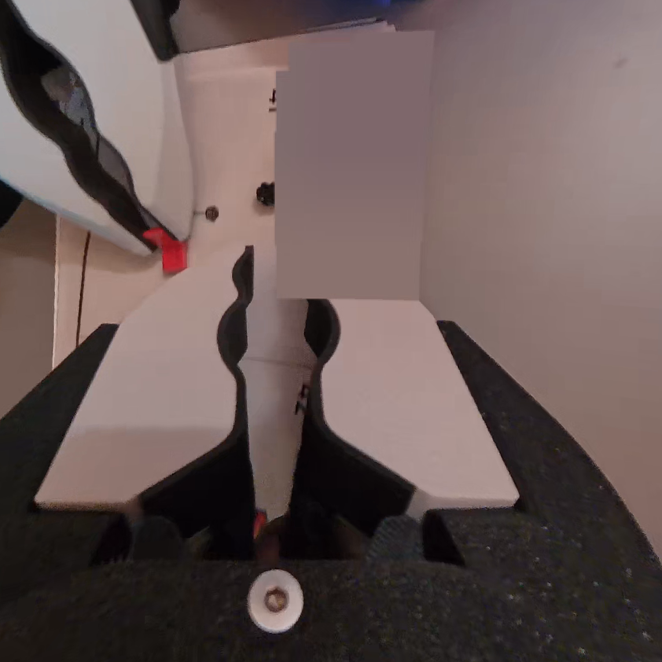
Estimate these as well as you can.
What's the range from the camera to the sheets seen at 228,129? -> 153 mm
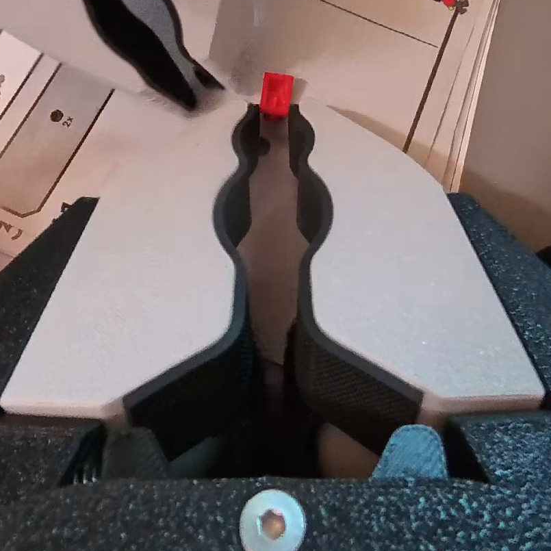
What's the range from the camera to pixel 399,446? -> 65 mm
